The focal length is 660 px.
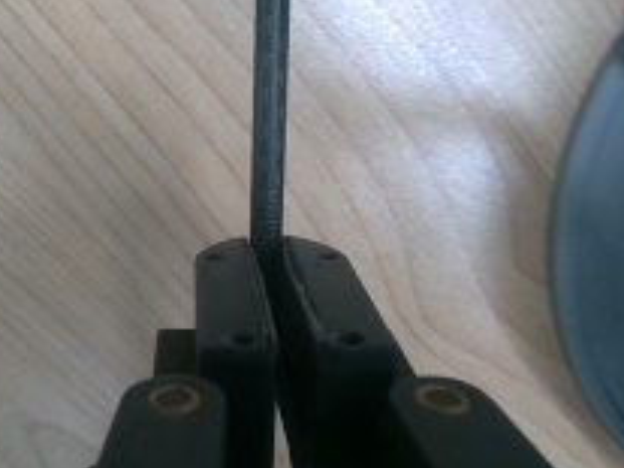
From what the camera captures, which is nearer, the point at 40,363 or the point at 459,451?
the point at 459,451

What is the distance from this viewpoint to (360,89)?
153mm

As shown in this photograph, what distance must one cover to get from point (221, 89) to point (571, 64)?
7.8cm

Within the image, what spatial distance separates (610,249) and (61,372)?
13.4 centimetres

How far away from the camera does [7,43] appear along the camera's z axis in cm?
14.1

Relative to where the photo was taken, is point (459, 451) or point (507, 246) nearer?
point (459, 451)

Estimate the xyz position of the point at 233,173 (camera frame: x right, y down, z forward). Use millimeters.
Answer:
(-19, -14, 153)

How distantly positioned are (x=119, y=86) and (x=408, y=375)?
0.328ft

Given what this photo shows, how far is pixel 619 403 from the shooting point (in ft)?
0.560

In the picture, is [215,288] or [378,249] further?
[378,249]

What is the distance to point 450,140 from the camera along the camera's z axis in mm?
157

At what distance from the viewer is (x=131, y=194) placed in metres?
0.151

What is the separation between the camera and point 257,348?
0.076 m

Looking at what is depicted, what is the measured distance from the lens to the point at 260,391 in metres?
0.077

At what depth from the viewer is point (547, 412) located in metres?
0.173

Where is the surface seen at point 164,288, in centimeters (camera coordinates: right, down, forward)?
(-3.6, 1.3, 15.6)

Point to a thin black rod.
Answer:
(269, 61)

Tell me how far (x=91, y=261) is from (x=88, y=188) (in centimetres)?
1.8
